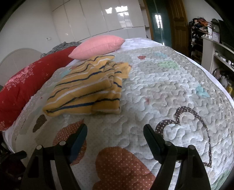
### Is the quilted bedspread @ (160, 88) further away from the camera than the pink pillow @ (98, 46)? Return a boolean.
False

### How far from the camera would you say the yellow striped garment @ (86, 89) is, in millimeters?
166 millimeters

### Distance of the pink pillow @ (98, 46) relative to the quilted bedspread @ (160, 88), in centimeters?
52.4 centimeters

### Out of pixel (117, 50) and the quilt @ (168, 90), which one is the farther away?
Pixel (117, 50)

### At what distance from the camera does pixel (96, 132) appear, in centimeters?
15.6 centimeters

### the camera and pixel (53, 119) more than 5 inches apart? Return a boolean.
True

